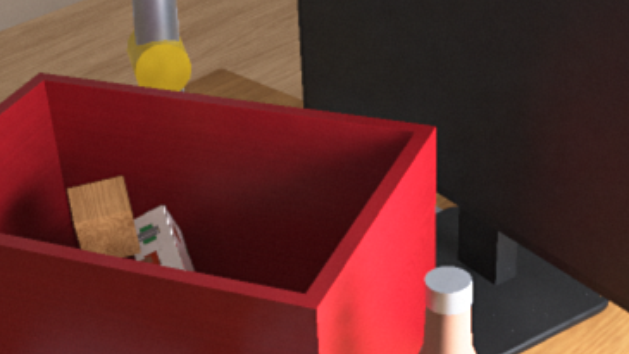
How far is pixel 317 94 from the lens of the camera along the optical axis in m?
1.29

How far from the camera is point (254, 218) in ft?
3.56

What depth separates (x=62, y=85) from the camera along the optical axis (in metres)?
1.09

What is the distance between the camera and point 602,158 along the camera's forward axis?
3.134 feet

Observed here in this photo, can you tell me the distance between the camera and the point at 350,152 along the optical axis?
1.01 meters

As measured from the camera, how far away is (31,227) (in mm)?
1113

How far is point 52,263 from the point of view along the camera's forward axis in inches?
33.51

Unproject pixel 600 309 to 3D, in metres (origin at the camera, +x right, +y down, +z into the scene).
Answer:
(0.262, 0.122, 1.116)

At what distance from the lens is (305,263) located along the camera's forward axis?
1.09m

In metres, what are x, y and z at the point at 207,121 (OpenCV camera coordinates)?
(-0.093, -0.048, 1.052)

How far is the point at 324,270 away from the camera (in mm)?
815

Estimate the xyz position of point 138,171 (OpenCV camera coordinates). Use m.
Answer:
(-0.162, -0.005, 1.111)
